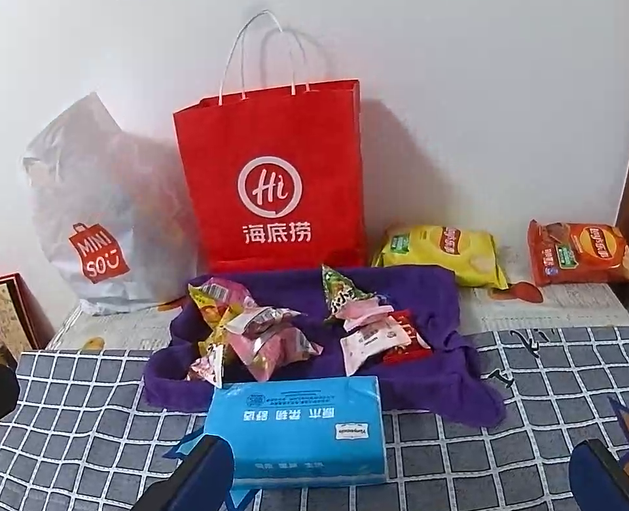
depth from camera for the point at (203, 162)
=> 50.3 cm
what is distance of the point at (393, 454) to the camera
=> 32.6 cm
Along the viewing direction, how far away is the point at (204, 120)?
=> 47.2 cm
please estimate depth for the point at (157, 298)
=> 58.1 cm
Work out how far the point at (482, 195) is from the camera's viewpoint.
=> 59.5 cm
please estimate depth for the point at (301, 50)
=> 51.9 cm
